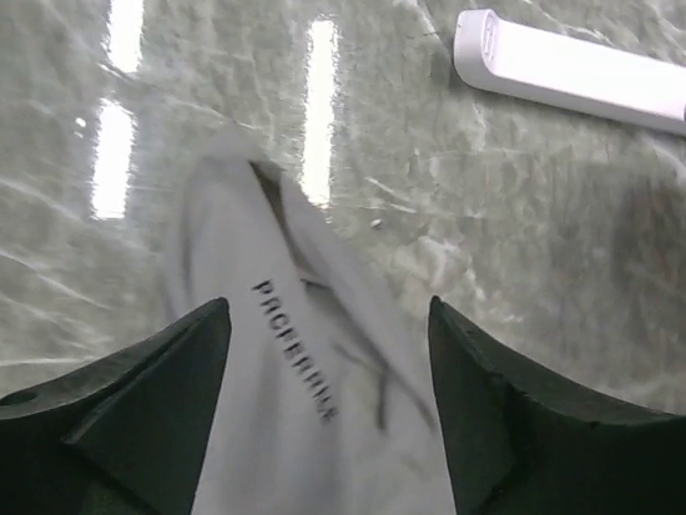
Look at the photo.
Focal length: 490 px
- point (23, 156) depth value: 0.214 metres.
- point (518, 141) depth estimate: 0.262 metres.
- point (437, 109) depth (from camera): 0.254 metres.
- point (467, 49) distance to camera: 0.230 metres.
